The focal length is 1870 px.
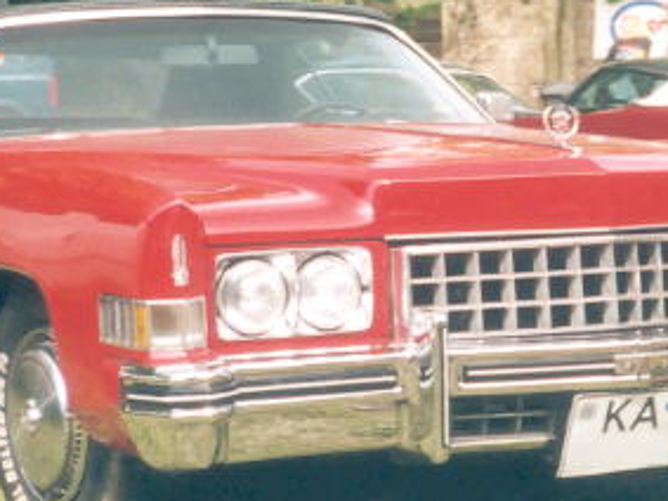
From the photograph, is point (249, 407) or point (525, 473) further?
point (525, 473)

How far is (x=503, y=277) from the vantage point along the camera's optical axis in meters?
4.47

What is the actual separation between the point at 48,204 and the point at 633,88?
8.66m

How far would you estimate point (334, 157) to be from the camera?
4668 millimetres

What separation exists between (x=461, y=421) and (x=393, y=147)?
81cm

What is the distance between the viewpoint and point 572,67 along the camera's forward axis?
28.4 meters

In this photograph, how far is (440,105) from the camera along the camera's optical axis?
589 cm

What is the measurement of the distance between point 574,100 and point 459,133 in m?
8.22

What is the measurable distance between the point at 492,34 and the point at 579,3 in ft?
6.13

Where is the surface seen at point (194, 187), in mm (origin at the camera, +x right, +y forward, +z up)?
(-321, 4324, 145)

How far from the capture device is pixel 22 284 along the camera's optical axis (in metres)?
5.03

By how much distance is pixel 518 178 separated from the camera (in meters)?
4.48

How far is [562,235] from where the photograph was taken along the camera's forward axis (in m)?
4.52

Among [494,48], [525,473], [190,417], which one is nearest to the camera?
[190,417]

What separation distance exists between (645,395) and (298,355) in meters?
0.90

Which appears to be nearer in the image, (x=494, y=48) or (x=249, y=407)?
(x=249, y=407)

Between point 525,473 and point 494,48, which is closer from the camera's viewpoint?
point 525,473

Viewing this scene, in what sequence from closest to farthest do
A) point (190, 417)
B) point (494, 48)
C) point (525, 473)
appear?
point (190, 417) → point (525, 473) → point (494, 48)

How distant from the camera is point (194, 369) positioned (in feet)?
13.6

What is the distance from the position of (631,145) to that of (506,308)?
91 cm

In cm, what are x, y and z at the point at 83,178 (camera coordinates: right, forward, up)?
(-61, 461, 18)

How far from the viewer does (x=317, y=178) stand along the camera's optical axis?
4429 mm

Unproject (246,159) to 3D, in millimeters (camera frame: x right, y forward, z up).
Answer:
(-217, 4666, 227)
